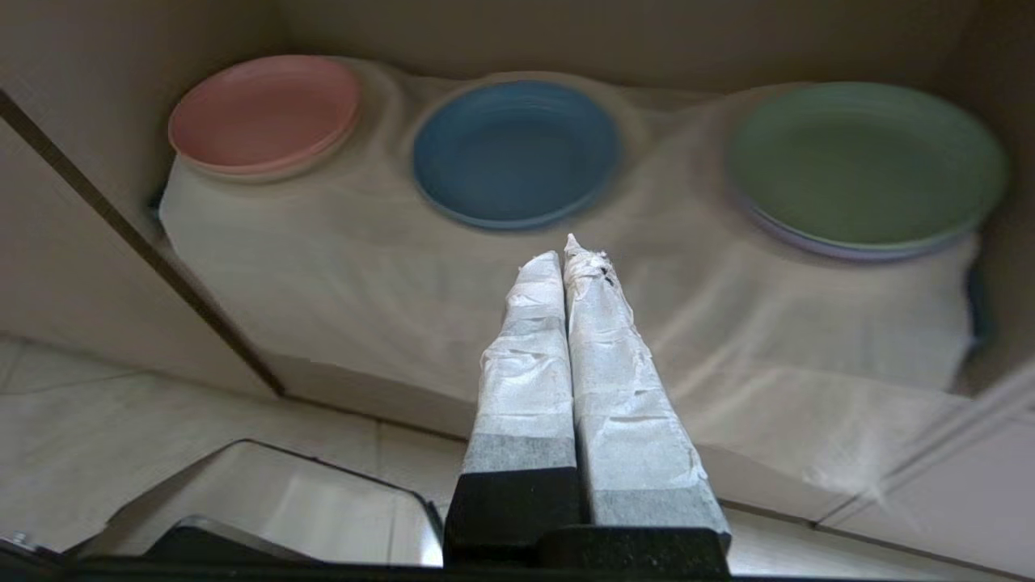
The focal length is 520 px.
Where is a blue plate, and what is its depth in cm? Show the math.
Pixel: (516, 152)
Edge pixels: (413, 175), (620, 136)
Apparent size = √((620 - 413)² + (175 - 136)²) = 211 px
Actual size ≈ 19.9 cm
Distance from the camera = focal length · actual size / apparent size = 520 · 19.9 / 211 = 49.0 cm
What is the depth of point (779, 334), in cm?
41.8
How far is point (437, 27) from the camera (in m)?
0.641
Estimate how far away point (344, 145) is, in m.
0.541
